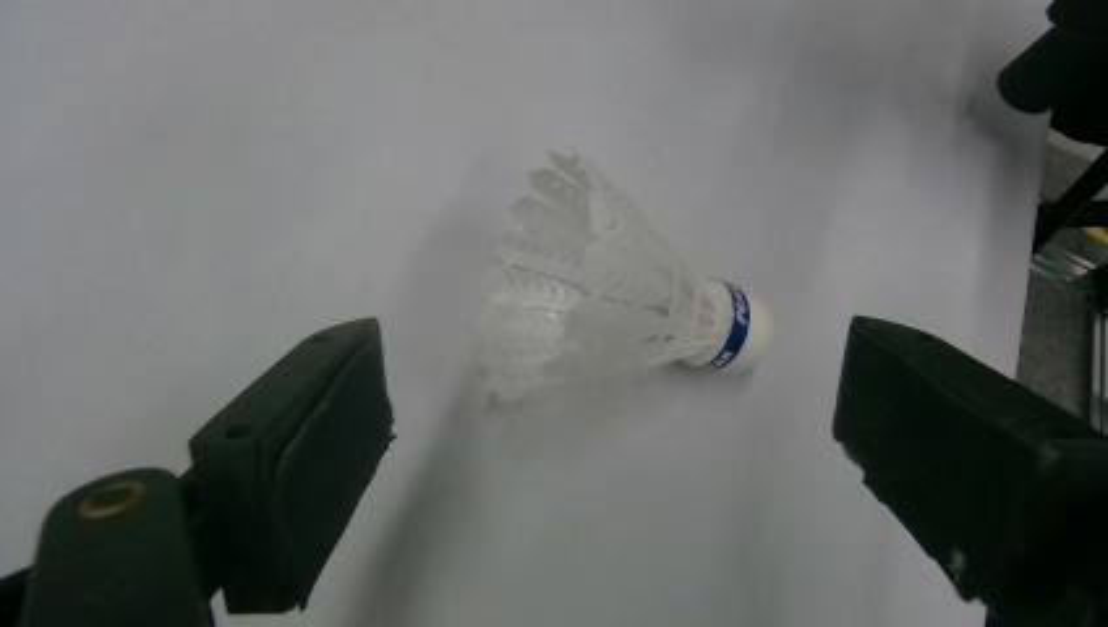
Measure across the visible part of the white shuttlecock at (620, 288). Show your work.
Actual span: about 4.7 cm
Endpoints: (607, 180), (630, 369)
Apparent span = sqrt((630 - 607)^2 + (369 - 180)^2) = 190 px
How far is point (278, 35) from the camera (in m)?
0.19
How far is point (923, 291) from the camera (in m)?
0.20
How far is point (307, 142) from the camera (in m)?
0.18
